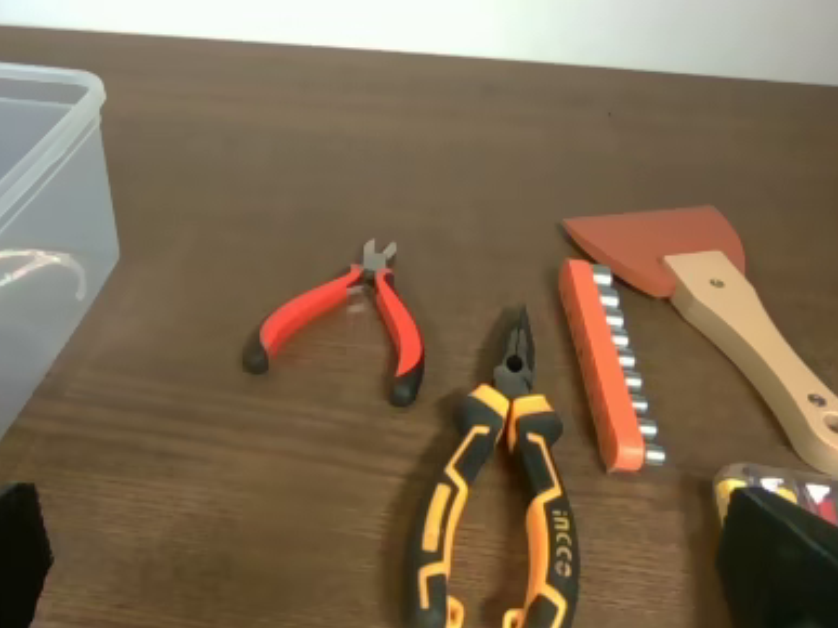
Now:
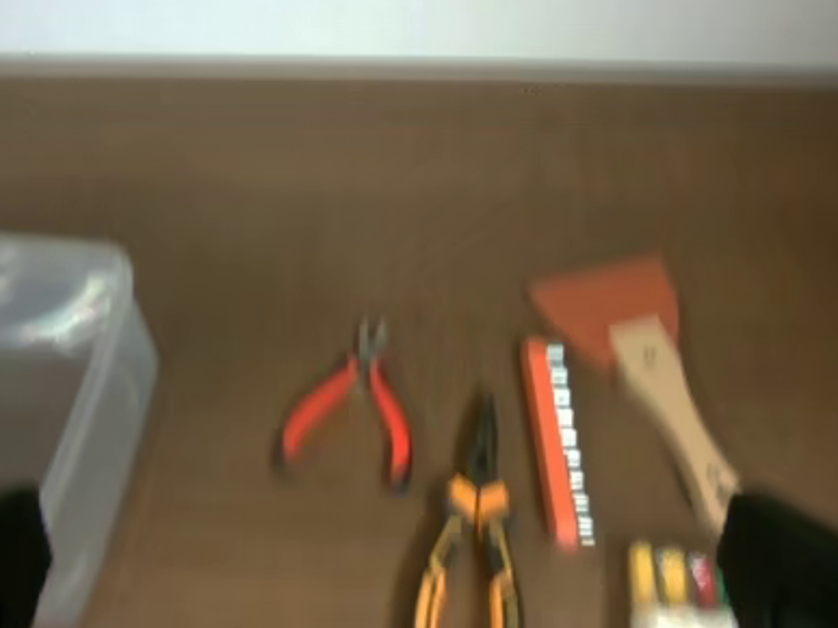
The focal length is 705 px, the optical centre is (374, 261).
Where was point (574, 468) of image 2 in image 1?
[635, 393]
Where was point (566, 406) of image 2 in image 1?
[619, 332]
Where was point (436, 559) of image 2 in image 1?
[454, 471]
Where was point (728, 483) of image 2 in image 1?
out of view
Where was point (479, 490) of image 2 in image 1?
[512, 399]
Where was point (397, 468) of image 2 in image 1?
[403, 374]
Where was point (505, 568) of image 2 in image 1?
[551, 486]
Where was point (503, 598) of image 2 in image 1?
[549, 516]
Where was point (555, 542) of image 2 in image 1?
[613, 467]
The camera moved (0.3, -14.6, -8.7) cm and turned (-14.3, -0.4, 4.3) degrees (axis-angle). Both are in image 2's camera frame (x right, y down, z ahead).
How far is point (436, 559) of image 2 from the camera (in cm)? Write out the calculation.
Same point in image 1: (454, 471)
Lens distortion: small
Corrected for the turn = (454, 471) rotated by (14.3, 0.4, -4.3) degrees = (464, 283)
Parallax in y = 283 − 559 = -276 px
Pixels from centre = 283 − 261 = 22 px
Depth = (focal length × move down − pixels from centre × move ahead) ÷ parallax = (705 × (-14.6) − 22 × (-8.7)) ÷ (-276) = (-10293 − (-191.4)) ÷ (-276) = -10101.6 ÷ (-276) = 36.6 cm
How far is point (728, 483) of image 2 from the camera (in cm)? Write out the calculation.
Same point in image 1: out of view, so can't triangulate
Estimated depth ≈ 37.6 cm
